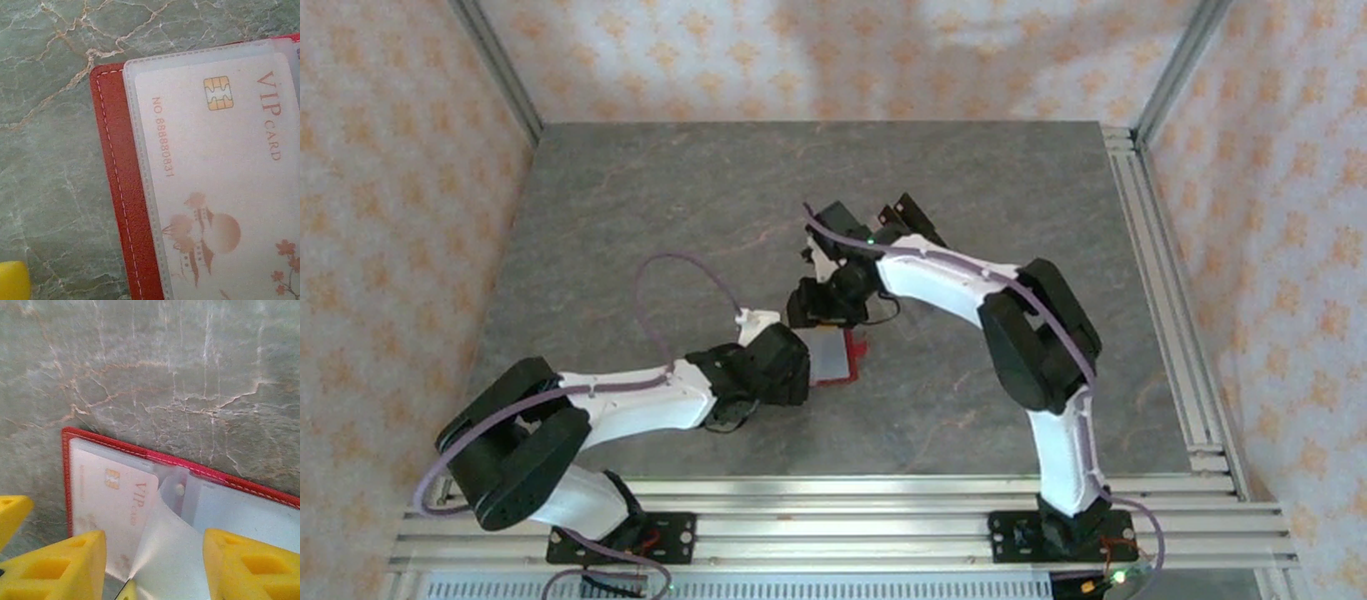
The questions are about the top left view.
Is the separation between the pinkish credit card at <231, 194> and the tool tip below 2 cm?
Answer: no
